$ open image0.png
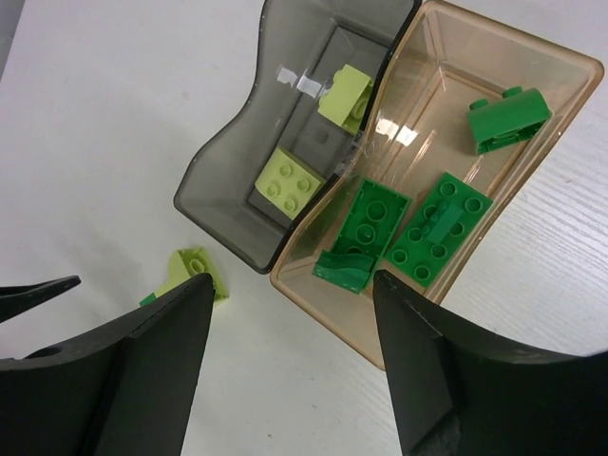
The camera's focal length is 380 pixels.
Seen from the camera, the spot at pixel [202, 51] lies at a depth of 11.7 inches.
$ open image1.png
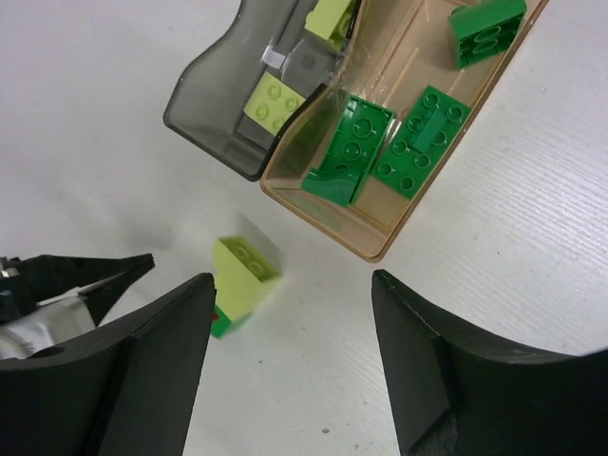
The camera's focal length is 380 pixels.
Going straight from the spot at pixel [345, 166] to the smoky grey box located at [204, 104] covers 4.1 inches.
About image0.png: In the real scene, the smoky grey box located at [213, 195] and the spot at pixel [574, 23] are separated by 9.1 inches, point to point.
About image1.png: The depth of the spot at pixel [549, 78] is 8.3 inches.
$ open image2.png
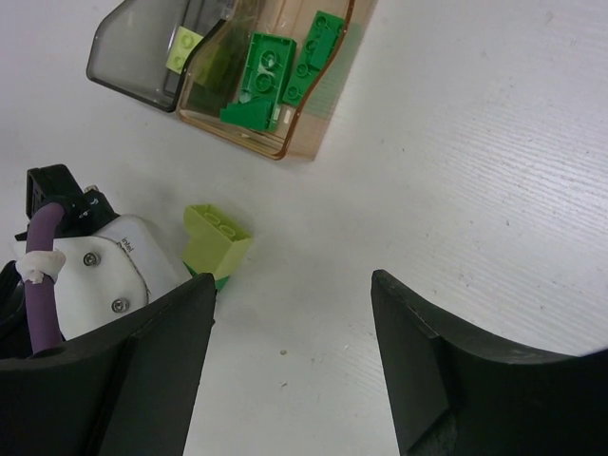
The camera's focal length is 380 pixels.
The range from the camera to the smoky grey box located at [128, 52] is 10.7 inches.
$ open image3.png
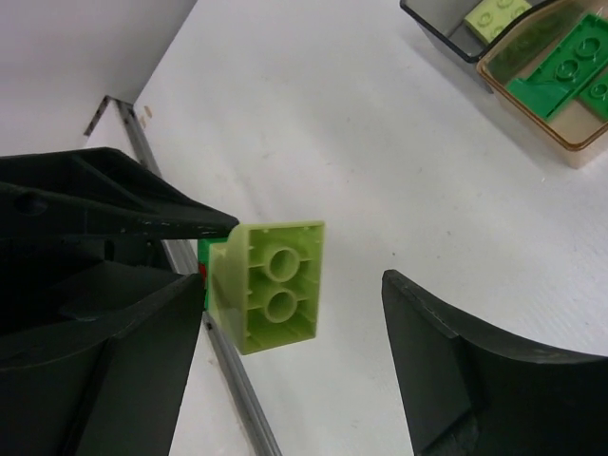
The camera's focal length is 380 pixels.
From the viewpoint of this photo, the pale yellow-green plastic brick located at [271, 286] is 5.5 inches away.
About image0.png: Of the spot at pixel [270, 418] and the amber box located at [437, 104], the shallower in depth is the amber box located at [437, 104].
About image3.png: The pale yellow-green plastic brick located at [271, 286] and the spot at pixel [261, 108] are 13.2 inches apart.
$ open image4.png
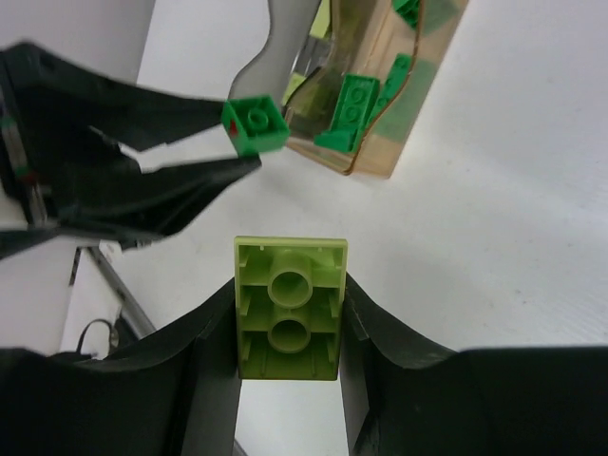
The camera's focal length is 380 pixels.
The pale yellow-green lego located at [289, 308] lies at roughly 4.4 inches from the camera.
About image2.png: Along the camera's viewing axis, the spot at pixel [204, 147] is 12.0 inches out.
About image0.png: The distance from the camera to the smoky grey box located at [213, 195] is 10.0 inches.
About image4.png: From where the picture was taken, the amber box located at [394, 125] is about 11.0 inches away.
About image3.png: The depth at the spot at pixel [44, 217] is 5.3 inches.
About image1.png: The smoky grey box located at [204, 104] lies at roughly 9.9 inches from the camera.
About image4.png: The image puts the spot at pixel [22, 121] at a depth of 6.2 inches.
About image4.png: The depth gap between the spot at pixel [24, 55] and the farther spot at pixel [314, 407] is 8.1 inches.
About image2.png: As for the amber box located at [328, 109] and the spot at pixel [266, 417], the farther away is the spot at pixel [266, 417].
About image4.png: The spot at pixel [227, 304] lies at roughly 4.2 inches from the camera.
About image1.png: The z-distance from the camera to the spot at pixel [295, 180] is 9.6 inches.
